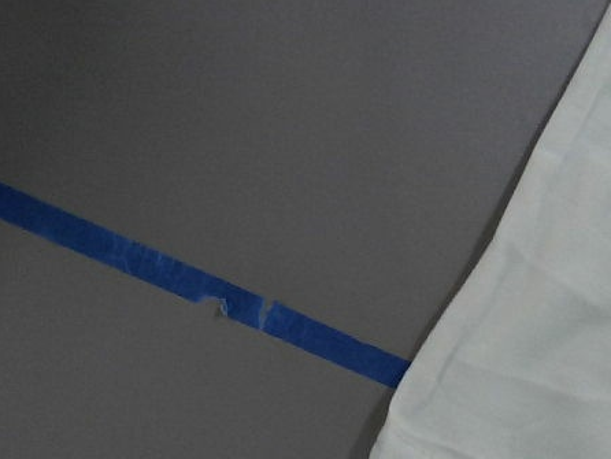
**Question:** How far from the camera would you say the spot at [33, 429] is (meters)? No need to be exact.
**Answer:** Around 0.20 meters.

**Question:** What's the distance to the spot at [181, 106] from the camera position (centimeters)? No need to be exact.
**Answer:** Around 20 centimeters.

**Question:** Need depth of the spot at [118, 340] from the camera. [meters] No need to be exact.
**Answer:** Around 0.20 meters.

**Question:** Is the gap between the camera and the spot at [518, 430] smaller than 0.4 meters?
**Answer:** Yes

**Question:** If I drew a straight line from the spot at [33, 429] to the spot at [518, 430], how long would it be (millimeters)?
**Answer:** approx 155 millimeters

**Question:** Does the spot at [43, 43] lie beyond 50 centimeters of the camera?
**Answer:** No

